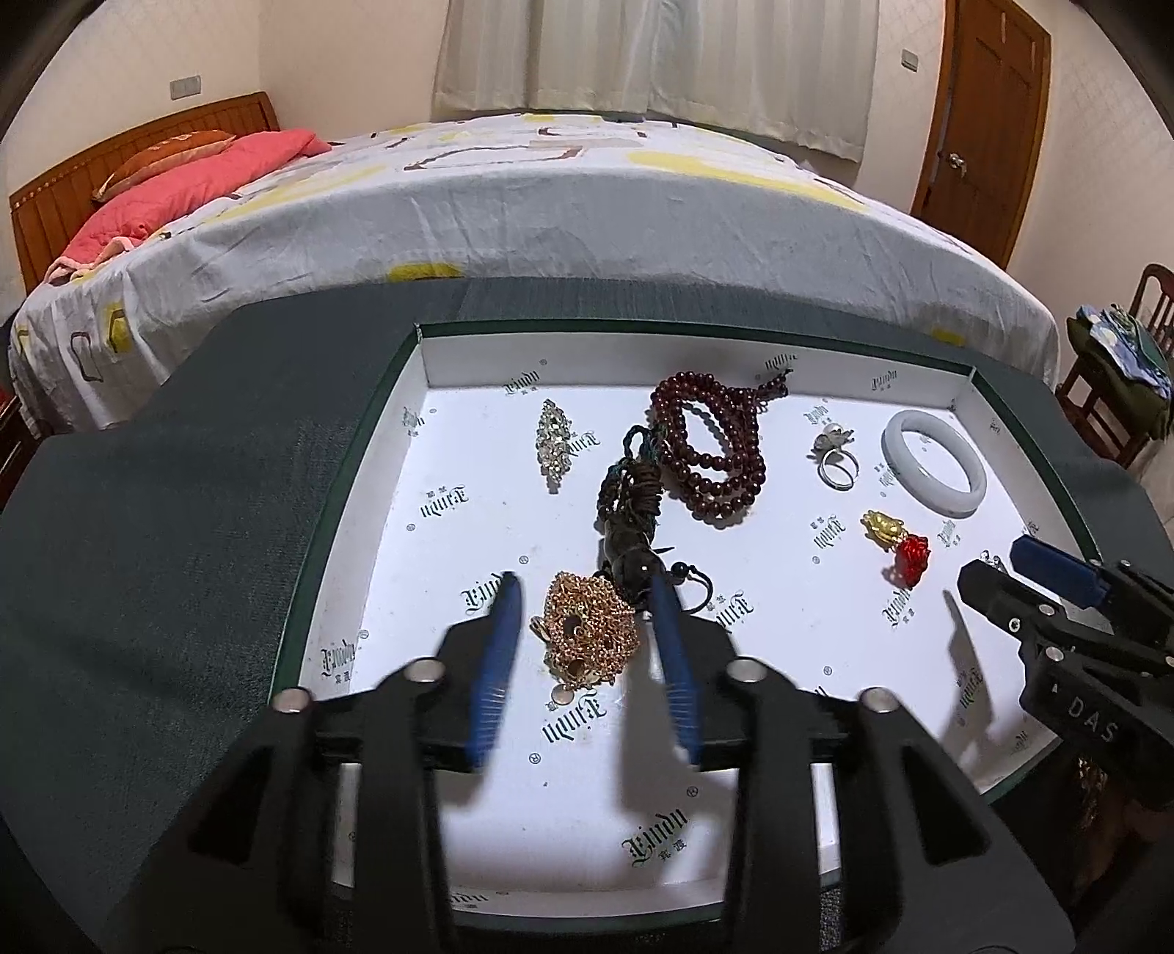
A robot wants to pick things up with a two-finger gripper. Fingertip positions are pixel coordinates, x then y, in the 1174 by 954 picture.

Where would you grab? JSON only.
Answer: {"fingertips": [[876, 569], [934, 557]]}

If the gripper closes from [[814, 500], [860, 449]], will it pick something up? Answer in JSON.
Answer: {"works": false, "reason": "slips"}

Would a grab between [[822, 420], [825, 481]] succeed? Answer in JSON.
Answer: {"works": true}

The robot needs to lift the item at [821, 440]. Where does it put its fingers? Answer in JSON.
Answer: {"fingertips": [[800, 426], [850, 473]]}

